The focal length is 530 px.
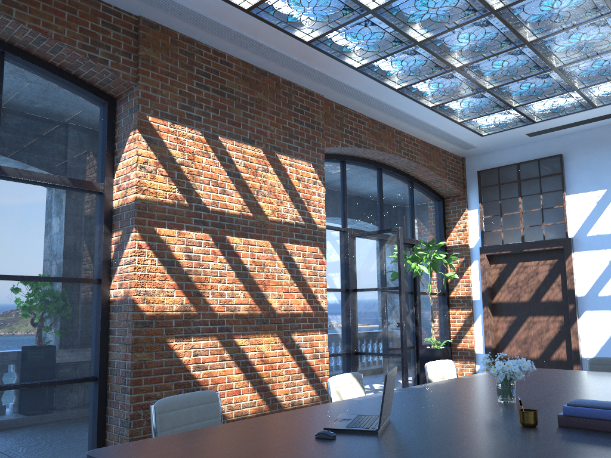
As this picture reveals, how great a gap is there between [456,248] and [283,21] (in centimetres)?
539

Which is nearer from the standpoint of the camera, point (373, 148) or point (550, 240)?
point (373, 148)

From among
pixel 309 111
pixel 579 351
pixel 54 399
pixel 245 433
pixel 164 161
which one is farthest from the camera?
pixel 579 351

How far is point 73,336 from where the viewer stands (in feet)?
14.5

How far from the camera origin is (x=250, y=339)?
5201 millimetres

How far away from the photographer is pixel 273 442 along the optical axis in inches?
92.5

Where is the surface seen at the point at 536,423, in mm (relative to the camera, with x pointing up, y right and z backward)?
(-845, 1125, -2579)

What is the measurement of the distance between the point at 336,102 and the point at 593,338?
16.0ft

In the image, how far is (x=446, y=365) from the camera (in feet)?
16.7

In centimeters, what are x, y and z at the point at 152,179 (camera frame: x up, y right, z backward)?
(61, -132, -457)

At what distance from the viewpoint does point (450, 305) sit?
8937 millimetres

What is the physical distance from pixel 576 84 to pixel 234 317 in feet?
15.7

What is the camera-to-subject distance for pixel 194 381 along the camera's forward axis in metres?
4.68

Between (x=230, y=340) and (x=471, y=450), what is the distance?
3.17 meters

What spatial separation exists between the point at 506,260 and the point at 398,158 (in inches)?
98.6

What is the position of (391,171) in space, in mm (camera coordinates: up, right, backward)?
(1197, 1302, -8042)

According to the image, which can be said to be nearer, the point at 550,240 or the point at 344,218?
the point at 344,218

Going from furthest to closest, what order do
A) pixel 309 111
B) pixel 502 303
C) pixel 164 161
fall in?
pixel 502 303
pixel 309 111
pixel 164 161

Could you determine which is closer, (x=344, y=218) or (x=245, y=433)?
(x=245, y=433)

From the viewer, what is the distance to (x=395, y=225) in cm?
813

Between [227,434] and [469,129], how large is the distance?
6372 mm

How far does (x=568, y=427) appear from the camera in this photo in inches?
101

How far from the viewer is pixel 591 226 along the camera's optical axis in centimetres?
758
